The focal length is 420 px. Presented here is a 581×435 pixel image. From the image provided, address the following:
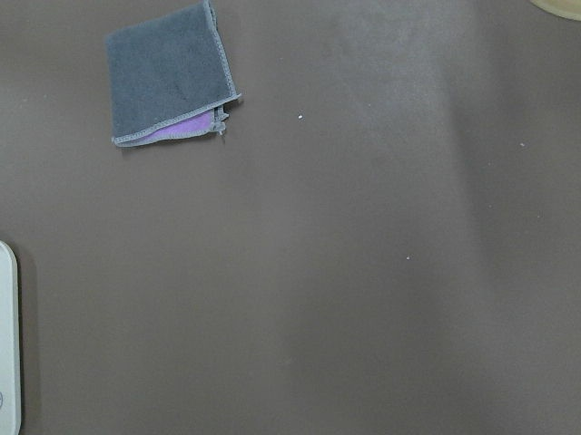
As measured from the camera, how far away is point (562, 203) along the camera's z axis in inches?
12.49

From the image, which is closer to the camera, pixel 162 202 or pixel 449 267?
pixel 449 267

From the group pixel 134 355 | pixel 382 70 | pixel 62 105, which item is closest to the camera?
pixel 382 70

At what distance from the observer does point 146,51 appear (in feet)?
1.37

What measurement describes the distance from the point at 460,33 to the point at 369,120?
0.10m

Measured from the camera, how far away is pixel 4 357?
17.19 inches

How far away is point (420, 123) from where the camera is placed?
35.1cm

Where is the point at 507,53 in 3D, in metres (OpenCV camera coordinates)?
(0.174, -0.131, 0.338)

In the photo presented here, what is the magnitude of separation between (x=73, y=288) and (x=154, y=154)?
15.9 centimetres

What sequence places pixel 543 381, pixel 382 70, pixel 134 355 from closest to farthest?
pixel 543 381 → pixel 382 70 → pixel 134 355

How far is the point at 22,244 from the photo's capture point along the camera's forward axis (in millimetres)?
447

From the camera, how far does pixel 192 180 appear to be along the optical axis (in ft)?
1.32

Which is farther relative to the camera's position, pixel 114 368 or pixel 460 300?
pixel 114 368

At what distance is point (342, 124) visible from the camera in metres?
0.37

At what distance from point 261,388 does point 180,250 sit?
0.14m

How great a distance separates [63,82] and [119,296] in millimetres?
242

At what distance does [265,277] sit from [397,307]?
11.5cm

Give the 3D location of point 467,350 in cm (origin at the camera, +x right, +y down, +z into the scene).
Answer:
(13.6, 10.4, 32.3)

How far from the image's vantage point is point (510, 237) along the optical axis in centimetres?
32.4

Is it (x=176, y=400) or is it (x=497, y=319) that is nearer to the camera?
(x=497, y=319)

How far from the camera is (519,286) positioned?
31.9cm

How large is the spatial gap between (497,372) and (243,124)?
29.6 centimetres

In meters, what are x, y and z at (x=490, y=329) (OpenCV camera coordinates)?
(0.152, 0.087, 0.321)
